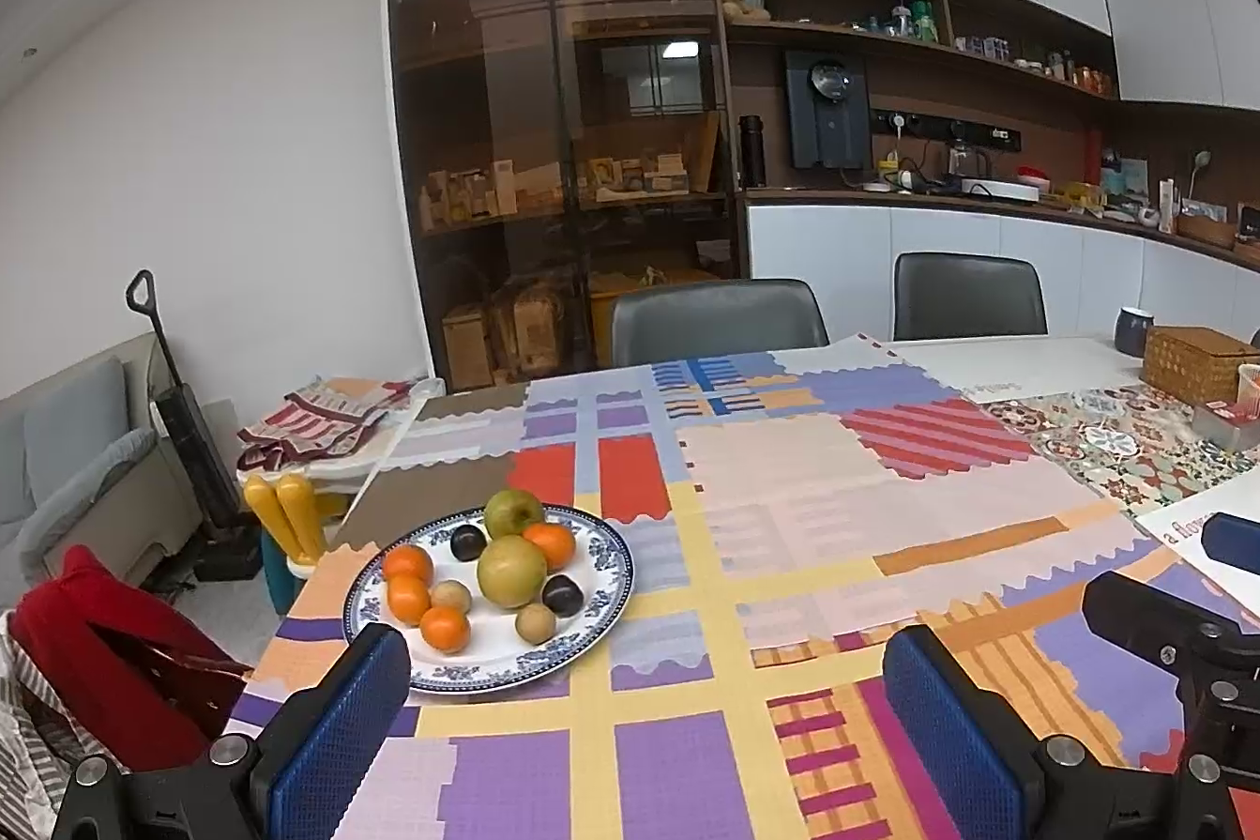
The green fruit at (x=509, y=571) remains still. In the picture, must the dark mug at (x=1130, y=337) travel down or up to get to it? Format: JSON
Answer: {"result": "down"}
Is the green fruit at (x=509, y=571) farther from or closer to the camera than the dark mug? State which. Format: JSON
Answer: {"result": "closer"}
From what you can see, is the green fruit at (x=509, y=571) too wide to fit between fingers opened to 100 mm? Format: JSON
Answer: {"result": false}
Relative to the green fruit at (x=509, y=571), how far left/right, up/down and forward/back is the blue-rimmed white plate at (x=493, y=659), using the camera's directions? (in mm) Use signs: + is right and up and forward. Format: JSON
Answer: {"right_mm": -6, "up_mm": -53, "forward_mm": -28}
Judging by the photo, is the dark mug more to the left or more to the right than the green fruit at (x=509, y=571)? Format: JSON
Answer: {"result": "right"}
